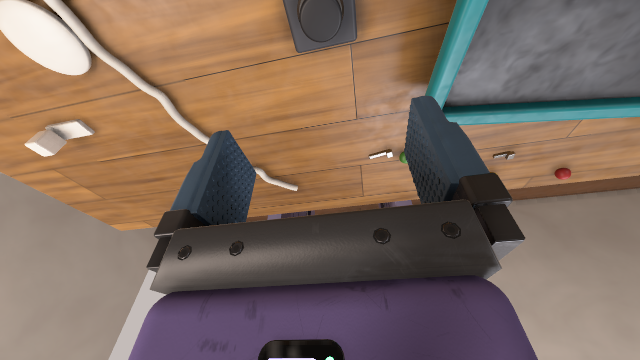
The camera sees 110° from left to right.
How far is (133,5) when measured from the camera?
11.87 inches

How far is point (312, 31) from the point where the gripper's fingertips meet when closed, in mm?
221

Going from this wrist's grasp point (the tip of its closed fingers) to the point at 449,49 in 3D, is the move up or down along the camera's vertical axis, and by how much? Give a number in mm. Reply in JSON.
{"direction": "up", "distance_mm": 141}

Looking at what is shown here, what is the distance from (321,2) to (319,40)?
3.9 cm

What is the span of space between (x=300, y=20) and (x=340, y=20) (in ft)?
0.158

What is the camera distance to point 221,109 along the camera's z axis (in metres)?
0.429

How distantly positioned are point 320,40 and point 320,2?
39mm

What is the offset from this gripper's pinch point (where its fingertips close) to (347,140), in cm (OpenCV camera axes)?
(6.0, -6.4, 36.3)

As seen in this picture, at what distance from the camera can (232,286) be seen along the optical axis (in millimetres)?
63

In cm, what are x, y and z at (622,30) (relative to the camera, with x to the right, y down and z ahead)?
(37.9, -18.7, 28.1)

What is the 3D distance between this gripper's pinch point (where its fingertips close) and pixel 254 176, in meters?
0.051

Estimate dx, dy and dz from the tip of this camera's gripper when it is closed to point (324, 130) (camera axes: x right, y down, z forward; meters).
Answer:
(0.009, -0.081, 0.341)

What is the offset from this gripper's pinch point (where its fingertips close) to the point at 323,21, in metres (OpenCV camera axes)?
(0.004, -0.169, 0.141)

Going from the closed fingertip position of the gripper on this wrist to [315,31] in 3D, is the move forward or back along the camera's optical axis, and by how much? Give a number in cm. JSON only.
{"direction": "forward", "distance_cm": 15.0}

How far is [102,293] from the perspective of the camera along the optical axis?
1.388 m

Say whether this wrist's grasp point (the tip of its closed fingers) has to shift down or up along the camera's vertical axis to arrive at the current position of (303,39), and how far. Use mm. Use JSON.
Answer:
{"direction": "up", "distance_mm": 174}

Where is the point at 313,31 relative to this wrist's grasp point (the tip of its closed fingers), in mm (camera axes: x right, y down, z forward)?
(-9, -162, 150)

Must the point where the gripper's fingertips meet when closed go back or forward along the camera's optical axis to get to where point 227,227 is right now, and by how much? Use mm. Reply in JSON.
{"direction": "back", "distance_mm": 56}

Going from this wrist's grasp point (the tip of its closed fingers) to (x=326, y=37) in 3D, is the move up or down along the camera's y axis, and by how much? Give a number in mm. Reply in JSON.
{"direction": "up", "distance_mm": 158}

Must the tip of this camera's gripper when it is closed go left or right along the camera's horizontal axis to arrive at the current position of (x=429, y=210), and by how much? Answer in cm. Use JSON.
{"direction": "right", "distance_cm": 3.0}
